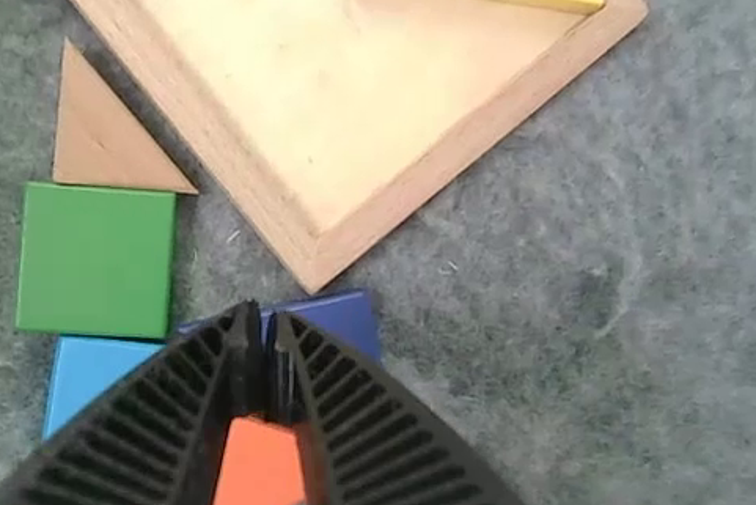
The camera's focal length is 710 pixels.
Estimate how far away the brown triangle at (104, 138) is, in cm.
18.1
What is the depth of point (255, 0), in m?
0.196
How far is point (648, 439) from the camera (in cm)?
20.6
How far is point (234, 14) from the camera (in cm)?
19.5
